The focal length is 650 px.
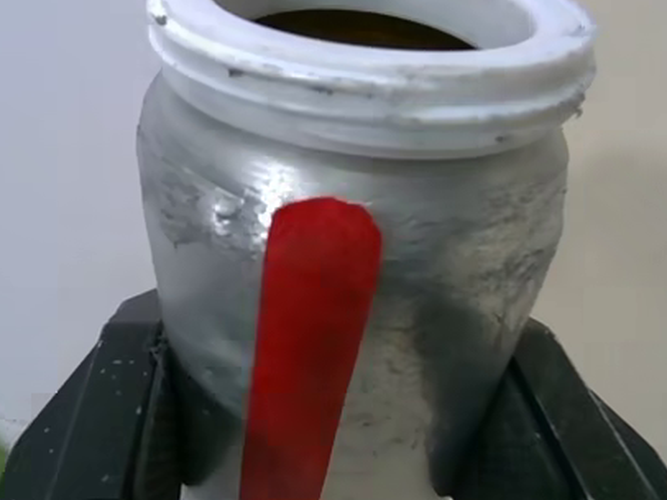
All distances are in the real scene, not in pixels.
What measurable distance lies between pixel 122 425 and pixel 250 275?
0.065 feet

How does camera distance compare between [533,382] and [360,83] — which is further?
[533,382]

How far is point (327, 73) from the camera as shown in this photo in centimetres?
5.1

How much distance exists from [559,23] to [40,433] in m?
0.064

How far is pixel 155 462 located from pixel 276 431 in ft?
0.041

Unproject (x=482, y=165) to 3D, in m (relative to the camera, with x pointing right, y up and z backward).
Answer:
(0.013, 0.007, -0.057)

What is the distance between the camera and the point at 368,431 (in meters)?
0.066

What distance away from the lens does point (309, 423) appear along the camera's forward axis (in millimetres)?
64

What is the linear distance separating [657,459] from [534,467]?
1.2 cm

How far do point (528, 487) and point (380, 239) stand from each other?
3.2 centimetres

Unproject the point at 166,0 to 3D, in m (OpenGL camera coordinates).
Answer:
(-0.016, 0.023, -0.060)

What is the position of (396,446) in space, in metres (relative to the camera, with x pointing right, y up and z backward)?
(0.007, -0.021, -0.069)

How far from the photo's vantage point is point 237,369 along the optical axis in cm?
6.3

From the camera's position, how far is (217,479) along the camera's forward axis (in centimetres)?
7.5

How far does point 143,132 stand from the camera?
65 mm

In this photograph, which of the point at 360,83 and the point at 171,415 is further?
the point at 171,415

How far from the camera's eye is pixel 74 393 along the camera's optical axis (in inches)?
2.53

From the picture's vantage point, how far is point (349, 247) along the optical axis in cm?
5.5

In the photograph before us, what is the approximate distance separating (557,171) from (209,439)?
0.046 metres

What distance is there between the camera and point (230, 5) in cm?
6.6
